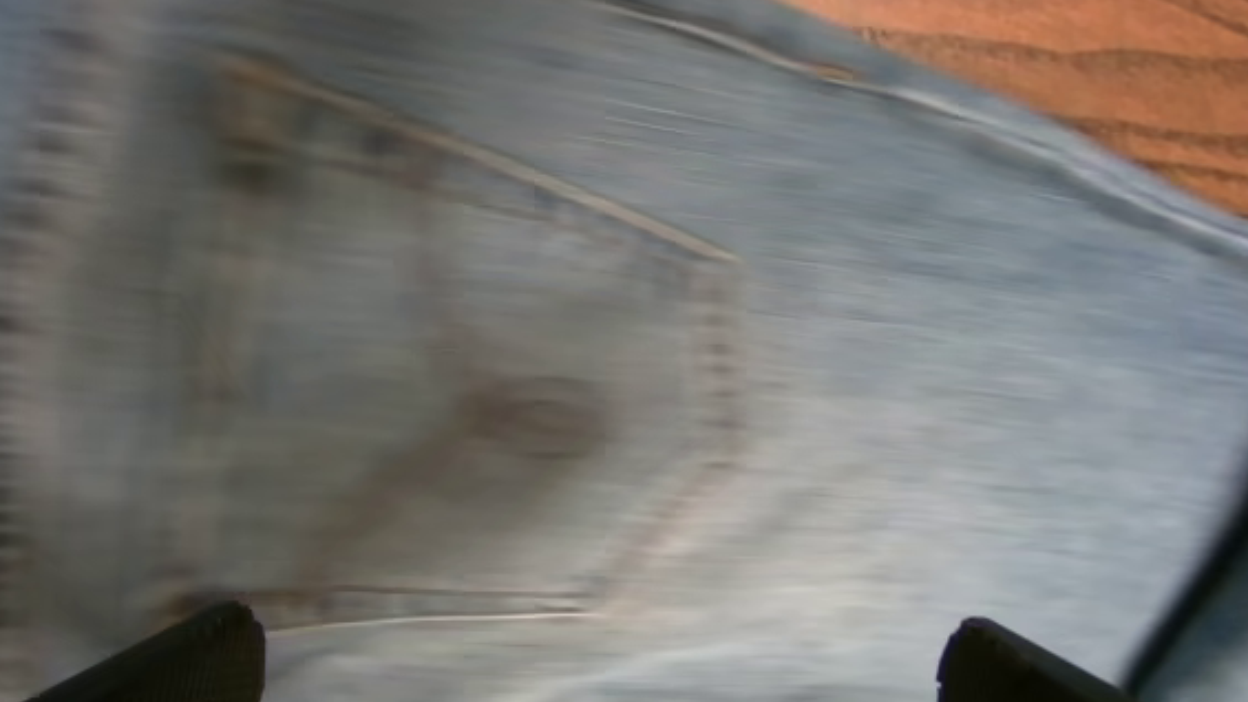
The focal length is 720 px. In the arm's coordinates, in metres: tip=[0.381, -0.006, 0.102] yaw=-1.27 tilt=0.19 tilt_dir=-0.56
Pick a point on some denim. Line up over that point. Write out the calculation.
Denim: at (564, 334)
Going straight down, the gripper lands at: (547, 380)
Error right in the picture ≈ 0.005 m
Error up in the picture ≈ 0.013 m
Picture right, in the arm's axes = (cos(yaw), sin(yaw)) = (cos(-1.27), sin(-1.27)) = (0.296, -0.955)
Picture up, in the arm's axes = (-sin(yaw), cos(yaw)) = (0.955, 0.296)
Move = error right × picture right + error up × picture up = 0.005 × (0.296, -0.955) + 0.013 × (0.955, 0.296) = (0.014, -0.001) m
Target = tip + move = (0.381, -0.006) + (0.014, -0.001) = (0.395, -0.007) m
Distance to move = √(0.014² + (-0.001)²) = 0.014 m
Already lined up (within 0.02 m)? 0.014 < 0.02, so yes
